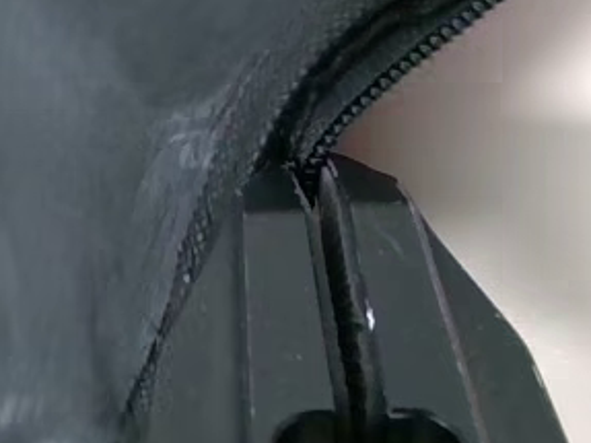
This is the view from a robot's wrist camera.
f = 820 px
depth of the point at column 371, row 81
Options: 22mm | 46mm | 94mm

94mm

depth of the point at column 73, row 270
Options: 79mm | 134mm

134mm

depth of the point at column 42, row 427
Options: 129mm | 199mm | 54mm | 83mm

129mm

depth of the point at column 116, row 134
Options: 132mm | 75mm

132mm

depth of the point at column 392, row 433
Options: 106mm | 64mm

64mm

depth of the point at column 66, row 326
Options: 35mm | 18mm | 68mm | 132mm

132mm

